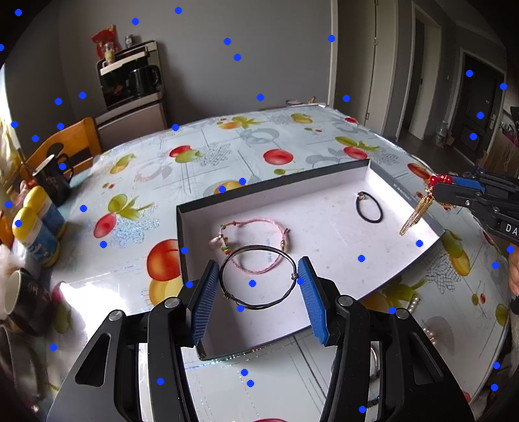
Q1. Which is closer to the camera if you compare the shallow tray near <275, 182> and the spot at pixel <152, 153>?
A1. the shallow tray near <275, 182>

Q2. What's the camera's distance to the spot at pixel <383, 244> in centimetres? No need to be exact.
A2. 21 centimetres

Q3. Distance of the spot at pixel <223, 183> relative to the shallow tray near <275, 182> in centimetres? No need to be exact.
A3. 10 centimetres

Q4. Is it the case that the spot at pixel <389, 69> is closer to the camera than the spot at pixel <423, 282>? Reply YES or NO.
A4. NO

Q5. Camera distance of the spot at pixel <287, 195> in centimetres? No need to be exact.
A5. 27 centimetres

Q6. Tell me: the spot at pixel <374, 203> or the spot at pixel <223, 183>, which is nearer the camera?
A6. the spot at pixel <374, 203>

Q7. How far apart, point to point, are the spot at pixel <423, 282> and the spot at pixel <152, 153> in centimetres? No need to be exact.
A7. 56 centimetres

